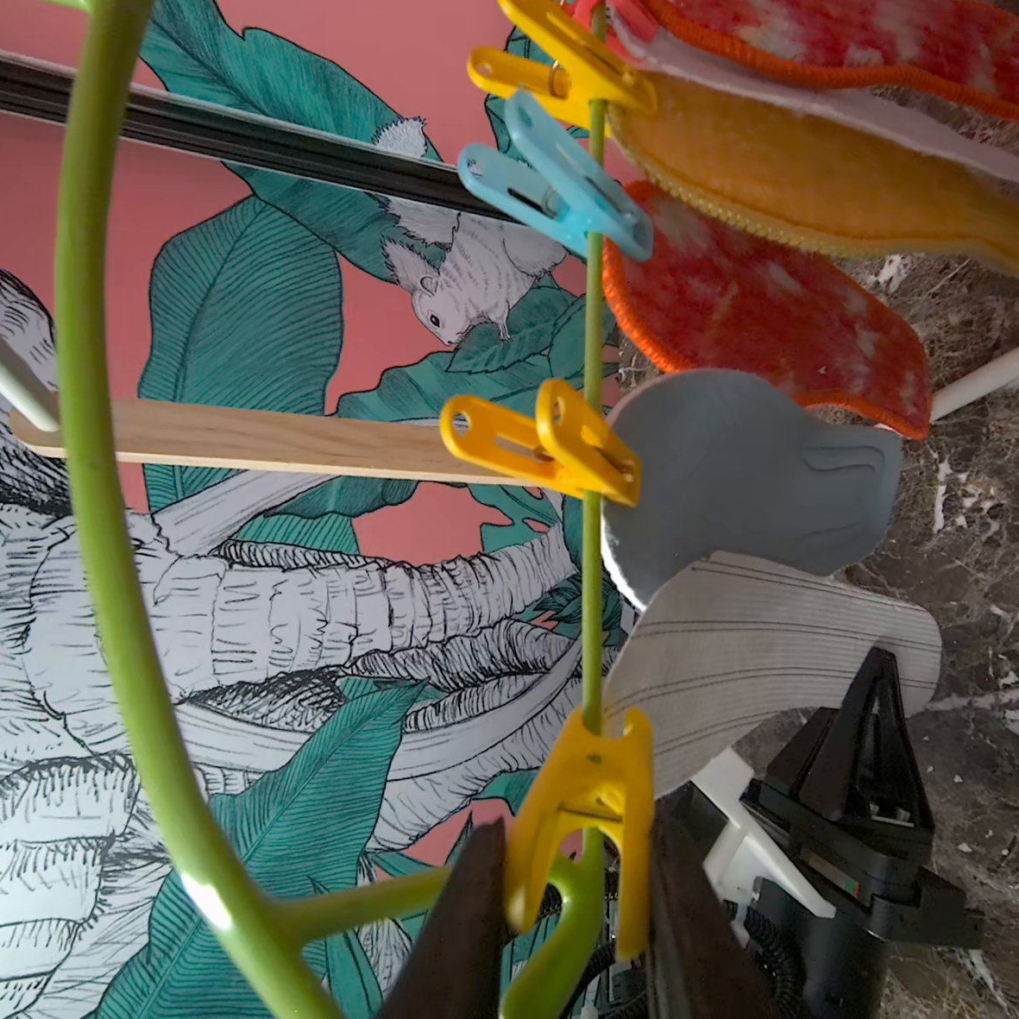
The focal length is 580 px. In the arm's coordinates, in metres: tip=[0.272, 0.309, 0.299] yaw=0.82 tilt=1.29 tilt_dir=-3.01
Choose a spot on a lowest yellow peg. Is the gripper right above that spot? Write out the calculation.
Lowest yellow peg: pixel (591, 808)
Spot straight below the gripper: (572, 847)
Gap right in the picture ≈ -0.010 m (measured in the arm's xy plane; from this camera angle, the point appears right of the landing spot)
Gap up in the picture ≈ 0.003 m
Picture right, in the arm's axes = (cos(yaw), sin(yaw)) = (cos(0.82), sin(0.82)) = (0.682, 0.731)
Picture up, in the arm's axes = (-sin(yaw), cos(yaw)) = (-0.731, 0.682)
Move = gap right × picture right + gap up × picture up = -0.010 × (0.682, 0.731) + 0.003 × (-0.731, 0.682) = (-0.009, -0.005) m
Goal = tip + move = (0.272, 0.309) + (-0.009, -0.005) = (0.263, 0.304) m
Length of the move = √((-0.009)² + (-0.005)²) = 0.010 m
Lined up (within 0.02 m)? 0.010 < 0.02, so yes
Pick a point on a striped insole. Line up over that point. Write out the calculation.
Striped insole: pixel (752, 646)
Spot straight below the gripper: (572, 847)
Gap right in the picture ≈ -0.082 m (measured in the arm's xy plane; from this camera angle, the point appears right of the landing spot)
Gap up in the picture ≈ 0.029 m
Picture right, in the arm's axes = (cos(yaw), sin(yaw)) = (cos(0.82), sin(0.82)) = (0.682, 0.731)
Picture up, in the arm's axes = (-sin(yaw), cos(yaw)) = (-0.731, 0.682)
Move = gap right × picture right + gap up × picture up = -0.082 × (0.682, 0.731) + 0.029 × (-0.731, 0.682) = (-0.077, -0.040) m
Goal = tip + move = (0.272, 0.309) + (-0.077, -0.040) = (0.195, 0.269) m
Length of the move = √((-0.077)² + (-0.040)²) = 0.087 m
Already lined up (within 0.02 m)? 0.087 ≥ 0.02, so no
